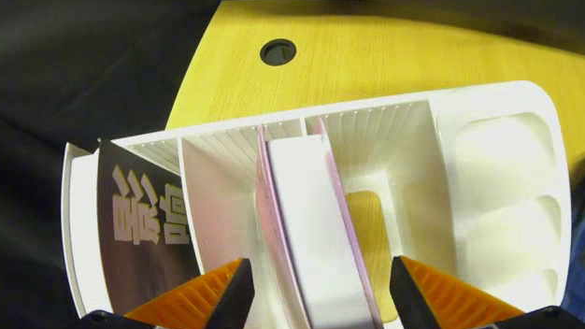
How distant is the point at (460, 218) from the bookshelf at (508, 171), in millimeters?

51 mm

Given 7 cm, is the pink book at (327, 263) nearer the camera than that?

No

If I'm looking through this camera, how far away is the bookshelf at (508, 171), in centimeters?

15.9 cm

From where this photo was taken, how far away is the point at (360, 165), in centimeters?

29.9 cm

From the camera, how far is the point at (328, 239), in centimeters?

12.6 cm

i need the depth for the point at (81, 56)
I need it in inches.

15.4 in

